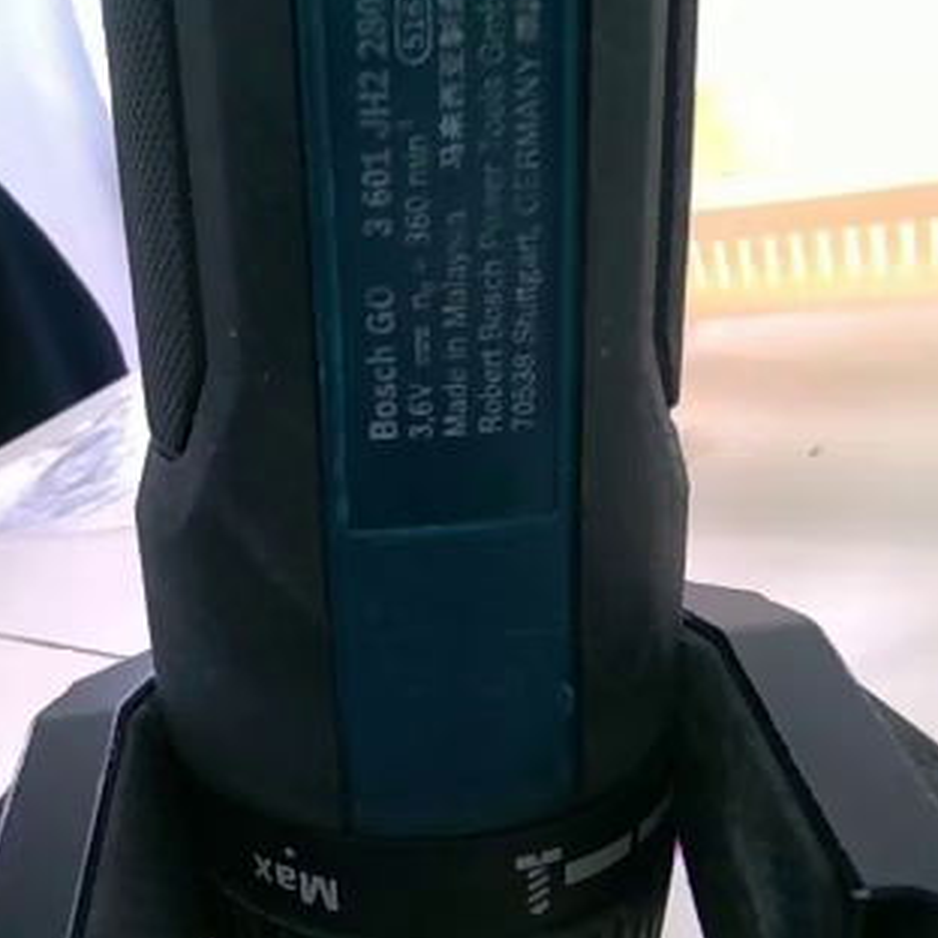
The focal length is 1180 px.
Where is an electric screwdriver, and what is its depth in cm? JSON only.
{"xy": [404, 97], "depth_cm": 6.0}
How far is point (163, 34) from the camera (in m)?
0.062
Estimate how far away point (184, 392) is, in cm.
7.0
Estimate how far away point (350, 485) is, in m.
0.066
